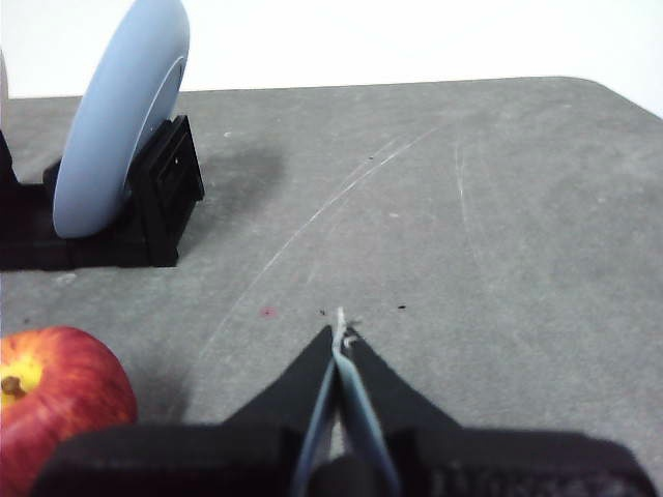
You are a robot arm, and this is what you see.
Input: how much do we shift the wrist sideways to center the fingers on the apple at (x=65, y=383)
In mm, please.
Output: About 111mm left.
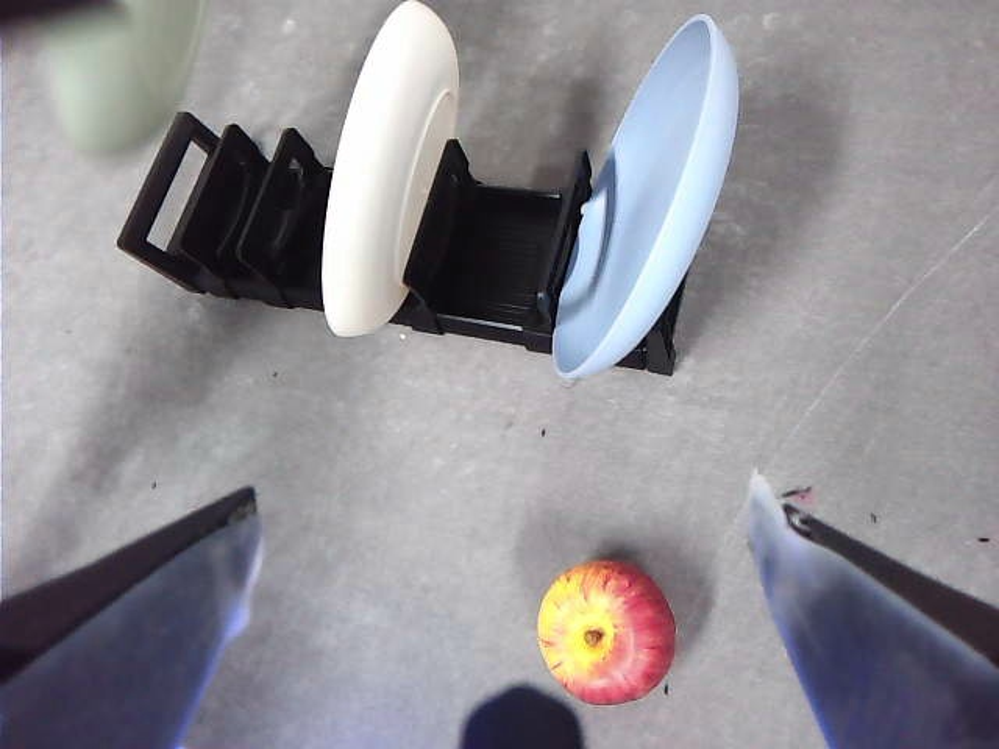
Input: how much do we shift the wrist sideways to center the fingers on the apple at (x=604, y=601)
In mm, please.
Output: About 12mm right.
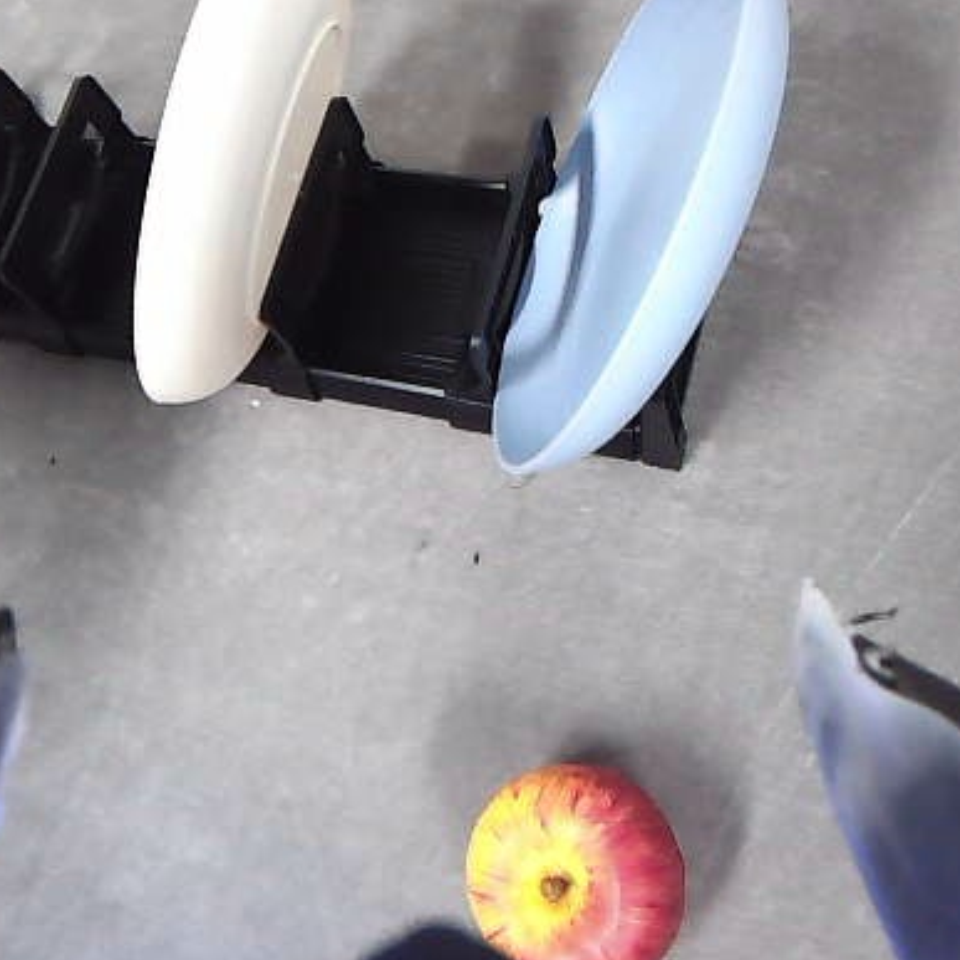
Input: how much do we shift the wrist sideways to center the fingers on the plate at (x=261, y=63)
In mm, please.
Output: About 50mm left.
